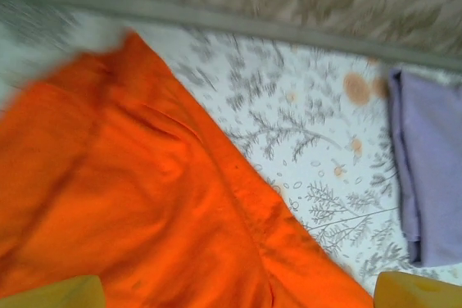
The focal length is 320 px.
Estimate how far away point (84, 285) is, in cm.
8.3
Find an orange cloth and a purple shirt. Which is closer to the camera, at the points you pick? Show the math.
Orange cloth: at (132, 219), depth ≈ 21.8 cm
Purple shirt: at (443, 170), depth ≈ 36.8 cm
Compare the depths: 21.8 < 36.8
Closer to the camera: orange cloth
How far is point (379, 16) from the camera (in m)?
0.359
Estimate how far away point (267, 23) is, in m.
0.322
